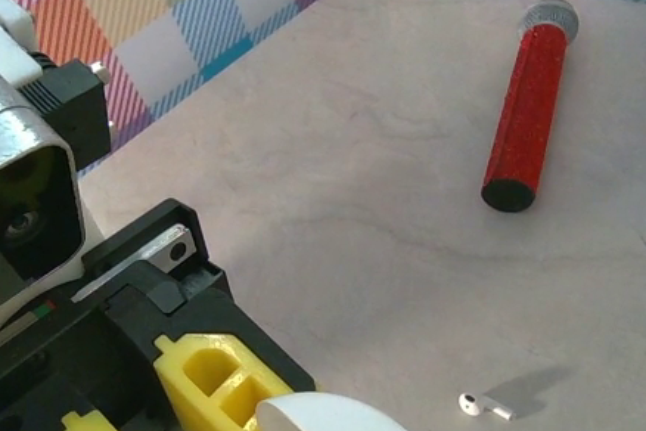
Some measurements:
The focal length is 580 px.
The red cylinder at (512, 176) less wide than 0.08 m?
yes
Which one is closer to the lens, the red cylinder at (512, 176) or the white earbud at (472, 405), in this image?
white earbud
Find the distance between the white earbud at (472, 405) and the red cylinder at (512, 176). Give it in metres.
0.173
